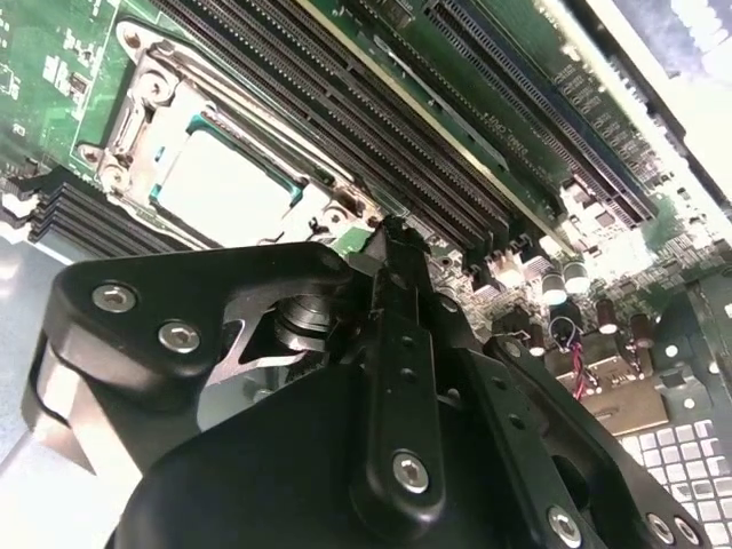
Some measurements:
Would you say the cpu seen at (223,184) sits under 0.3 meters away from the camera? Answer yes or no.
Yes.
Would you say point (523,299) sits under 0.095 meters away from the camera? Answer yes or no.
No.
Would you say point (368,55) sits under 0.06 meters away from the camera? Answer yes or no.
No.
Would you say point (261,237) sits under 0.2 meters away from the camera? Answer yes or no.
Yes.
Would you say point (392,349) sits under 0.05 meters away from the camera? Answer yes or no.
No.
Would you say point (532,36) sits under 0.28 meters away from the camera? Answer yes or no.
Yes.
